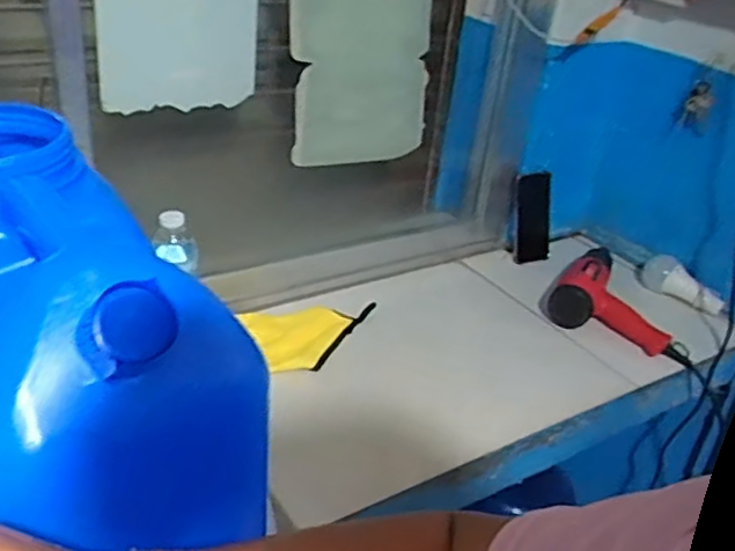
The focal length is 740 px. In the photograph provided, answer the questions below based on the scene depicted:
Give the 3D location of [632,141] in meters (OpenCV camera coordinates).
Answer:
(0.473, -0.239, 1.321)

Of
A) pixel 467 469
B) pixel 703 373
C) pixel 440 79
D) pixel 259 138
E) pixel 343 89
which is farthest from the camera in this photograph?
pixel 440 79

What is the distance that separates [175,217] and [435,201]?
0.78 metres

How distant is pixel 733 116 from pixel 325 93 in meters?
0.68

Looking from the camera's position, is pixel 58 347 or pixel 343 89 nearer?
pixel 58 347

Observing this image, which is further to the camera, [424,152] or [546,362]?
[424,152]

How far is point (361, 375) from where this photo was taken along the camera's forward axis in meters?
1.09

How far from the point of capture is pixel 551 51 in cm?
128.0

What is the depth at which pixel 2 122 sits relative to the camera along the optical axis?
1.771ft

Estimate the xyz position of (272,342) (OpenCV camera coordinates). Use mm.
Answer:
(-138, 97, 1076)

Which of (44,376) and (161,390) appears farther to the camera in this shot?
(161,390)

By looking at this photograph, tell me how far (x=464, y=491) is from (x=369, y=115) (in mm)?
569

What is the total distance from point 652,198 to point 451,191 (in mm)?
439

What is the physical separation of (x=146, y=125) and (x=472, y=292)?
61.1 centimetres

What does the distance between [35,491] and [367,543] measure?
0.553ft

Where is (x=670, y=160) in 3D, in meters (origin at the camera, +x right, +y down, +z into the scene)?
(0.533, -0.202, 1.300)

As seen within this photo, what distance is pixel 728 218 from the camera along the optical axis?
4.307ft

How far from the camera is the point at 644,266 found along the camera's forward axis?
4.590 ft

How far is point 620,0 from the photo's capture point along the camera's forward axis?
125.9 cm

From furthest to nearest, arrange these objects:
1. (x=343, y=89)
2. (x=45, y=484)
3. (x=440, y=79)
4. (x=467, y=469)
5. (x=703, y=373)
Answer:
(x=440, y=79) → (x=703, y=373) → (x=343, y=89) → (x=467, y=469) → (x=45, y=484)

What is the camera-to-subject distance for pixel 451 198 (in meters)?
1.64

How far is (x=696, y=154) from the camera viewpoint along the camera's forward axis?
127.6cm

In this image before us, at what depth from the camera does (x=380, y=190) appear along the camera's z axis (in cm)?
156.1
